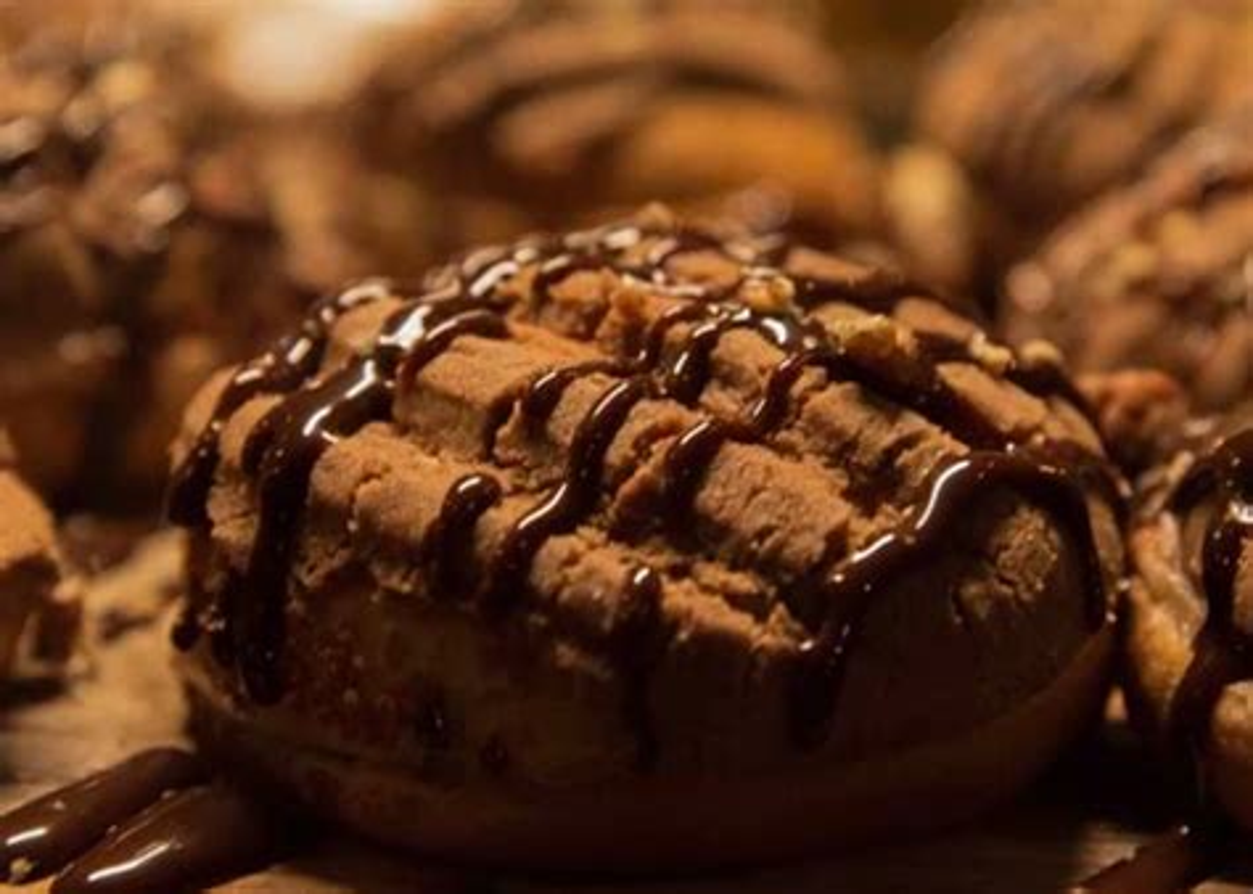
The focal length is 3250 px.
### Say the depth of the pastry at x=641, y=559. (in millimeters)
Approx. 335 millimeters.

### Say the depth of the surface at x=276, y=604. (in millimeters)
Approx. 350 millimeters.

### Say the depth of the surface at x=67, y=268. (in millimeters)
Approx. 439 millimeters.

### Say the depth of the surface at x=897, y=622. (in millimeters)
Approx. 336 millimeters.

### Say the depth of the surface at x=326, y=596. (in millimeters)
Approx. 346 millimeters.

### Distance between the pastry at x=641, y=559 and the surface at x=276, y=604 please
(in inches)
Approx. 1.7 inches.

